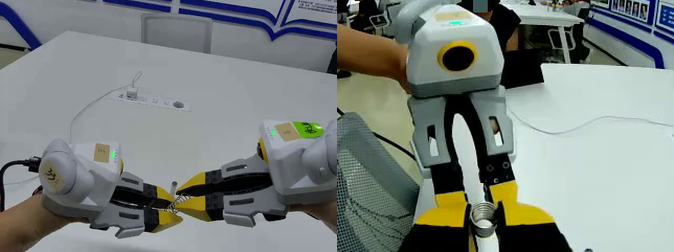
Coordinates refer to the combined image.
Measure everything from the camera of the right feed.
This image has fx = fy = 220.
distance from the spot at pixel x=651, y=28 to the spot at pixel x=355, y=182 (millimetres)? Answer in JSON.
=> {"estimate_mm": 3199}
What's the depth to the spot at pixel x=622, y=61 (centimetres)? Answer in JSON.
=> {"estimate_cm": 306.4}
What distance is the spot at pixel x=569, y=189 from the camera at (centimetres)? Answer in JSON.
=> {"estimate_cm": 34.4}
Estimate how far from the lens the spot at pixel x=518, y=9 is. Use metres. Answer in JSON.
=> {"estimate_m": 2.289}
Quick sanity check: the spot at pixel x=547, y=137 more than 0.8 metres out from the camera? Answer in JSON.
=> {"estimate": false}
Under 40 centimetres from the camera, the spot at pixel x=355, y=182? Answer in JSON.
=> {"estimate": true}
